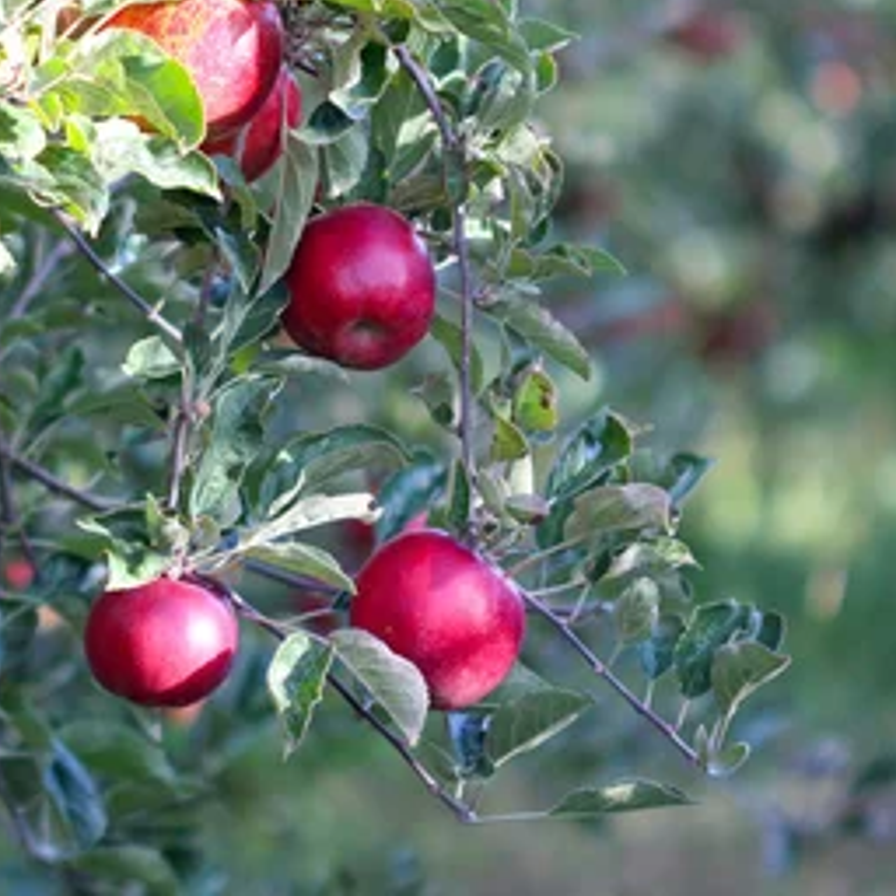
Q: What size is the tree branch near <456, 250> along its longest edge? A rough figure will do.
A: 20 cm
